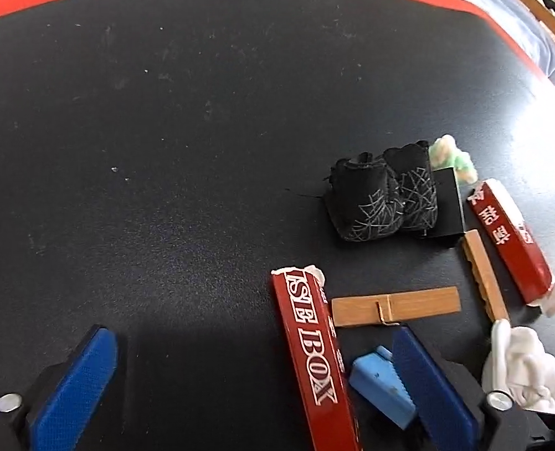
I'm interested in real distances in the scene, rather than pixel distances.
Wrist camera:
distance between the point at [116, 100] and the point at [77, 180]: 5.4 cm
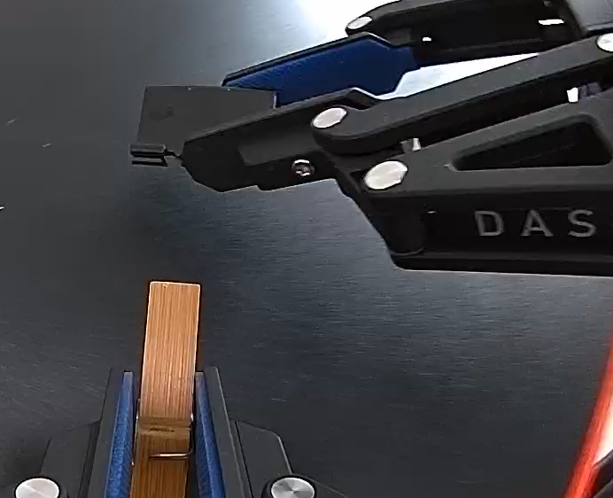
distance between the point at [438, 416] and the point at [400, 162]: 9.8 cm
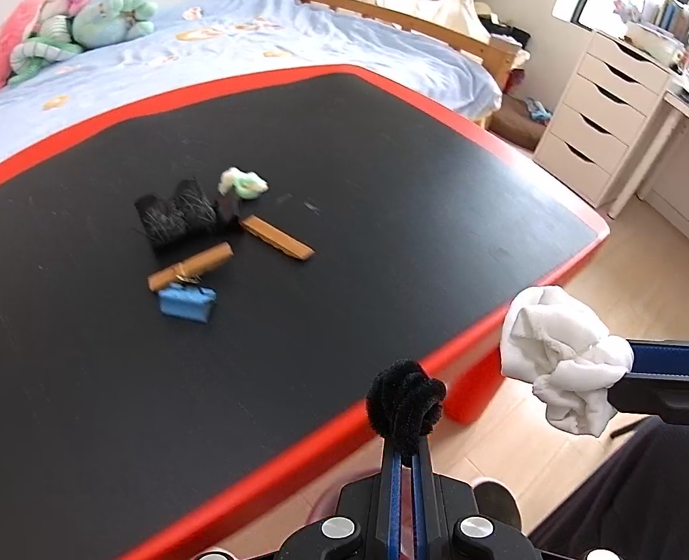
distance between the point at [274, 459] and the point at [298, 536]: 12.3 cm
